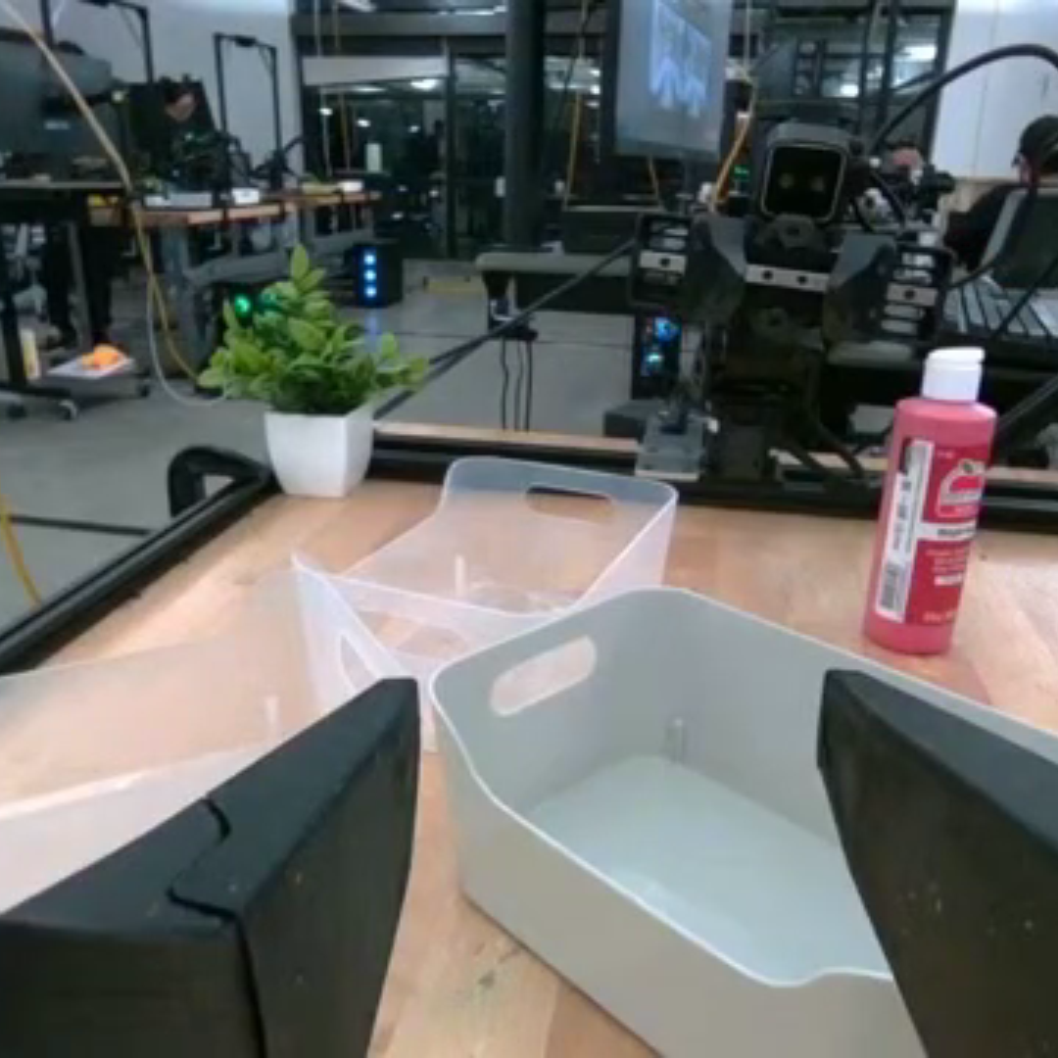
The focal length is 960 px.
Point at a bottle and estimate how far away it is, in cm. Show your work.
Pixel: (944, 421)
Endpoints: (908, 650), (955, 351)
Size in pixels = √((955 - 908)² + (650 - 351)²) = 303 px
Actual size ≈ 16.2 cm
Depth = focal length × actual size / size in pixels = 960 × 16.2 / 303 = 51.3 cm
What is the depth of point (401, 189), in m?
5.265
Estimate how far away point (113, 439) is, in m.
3.814
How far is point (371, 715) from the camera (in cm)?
9.4
